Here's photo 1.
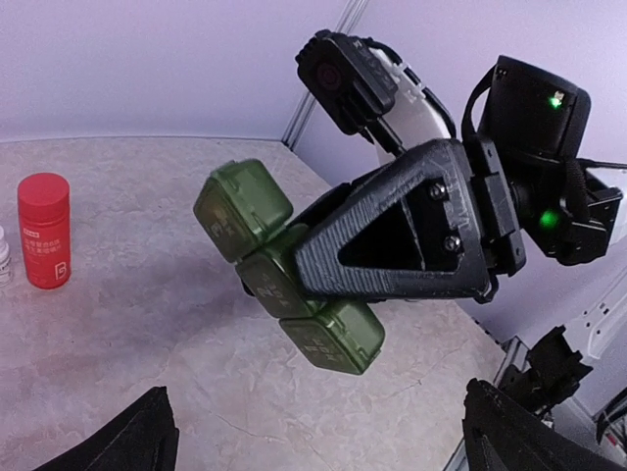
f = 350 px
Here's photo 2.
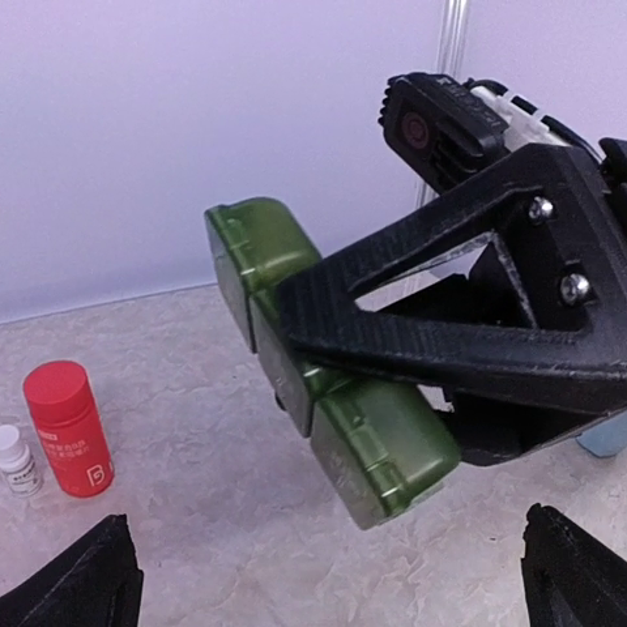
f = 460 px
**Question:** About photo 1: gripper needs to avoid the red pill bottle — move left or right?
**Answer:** Right.

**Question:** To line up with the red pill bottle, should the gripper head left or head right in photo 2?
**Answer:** Left.

